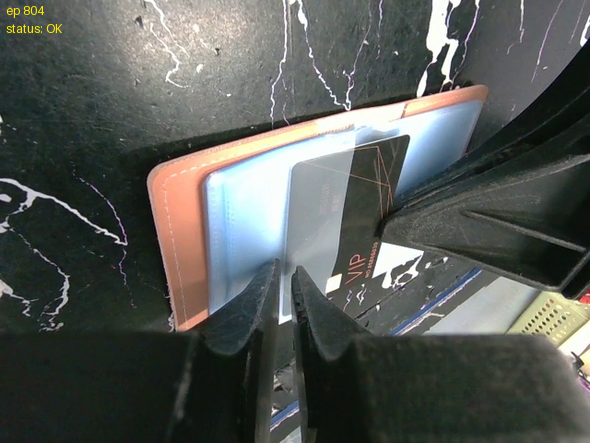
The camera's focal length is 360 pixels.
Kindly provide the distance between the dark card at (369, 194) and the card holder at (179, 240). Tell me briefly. It comes to 3.1 inches.
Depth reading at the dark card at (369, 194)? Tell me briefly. 5.9 inches or so.
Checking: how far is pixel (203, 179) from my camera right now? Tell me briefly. I'd estimate 4.1 inches.
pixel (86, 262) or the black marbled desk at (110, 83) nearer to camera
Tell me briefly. It looks like the black marbled desk at (110, 83) is nearer.
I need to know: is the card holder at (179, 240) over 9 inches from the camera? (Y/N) N
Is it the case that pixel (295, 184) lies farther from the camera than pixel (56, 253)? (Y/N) Y
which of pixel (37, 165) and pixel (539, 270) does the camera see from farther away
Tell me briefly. It's pixel (539, 270).
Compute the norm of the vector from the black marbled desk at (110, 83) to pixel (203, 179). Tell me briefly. About 1.3 inches apart.
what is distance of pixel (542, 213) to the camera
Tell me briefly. Close to 5.9 inches.
